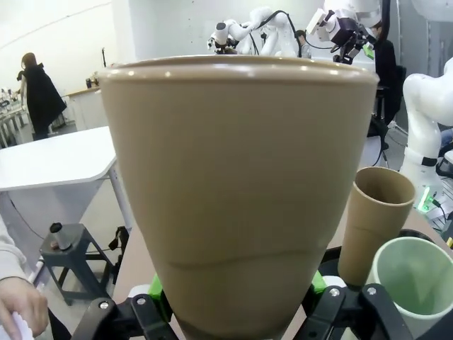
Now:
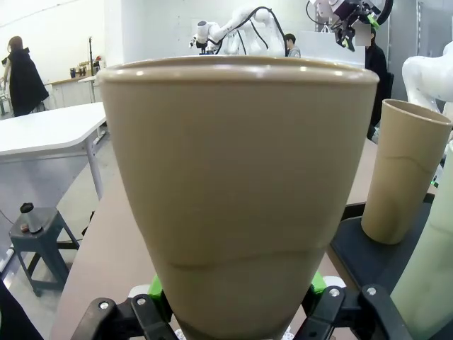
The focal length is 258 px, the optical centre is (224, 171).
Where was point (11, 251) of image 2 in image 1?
[41, 263]
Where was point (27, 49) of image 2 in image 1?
[41, 64]
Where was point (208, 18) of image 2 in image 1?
[219, 19]
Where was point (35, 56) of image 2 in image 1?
[49, 68]
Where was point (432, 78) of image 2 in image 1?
[430, 101]
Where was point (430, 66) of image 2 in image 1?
[429, 87]
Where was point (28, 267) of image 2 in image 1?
[59, 279]
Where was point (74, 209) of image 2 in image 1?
[99, 219]
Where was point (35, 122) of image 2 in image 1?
[57, 150]
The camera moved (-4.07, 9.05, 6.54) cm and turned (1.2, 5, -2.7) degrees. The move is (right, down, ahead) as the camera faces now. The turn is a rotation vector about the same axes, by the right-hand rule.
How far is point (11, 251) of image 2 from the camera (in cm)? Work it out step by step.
Same point in image 1: (41, 263)
Lens distortion: too large to triangulate
Depth by eye ~ 128.2 cm
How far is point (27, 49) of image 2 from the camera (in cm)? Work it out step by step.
Same point in image 1: (41, 64)
Lens distortion: too large to triangulate
Depth by eye ~ 234.8 cm
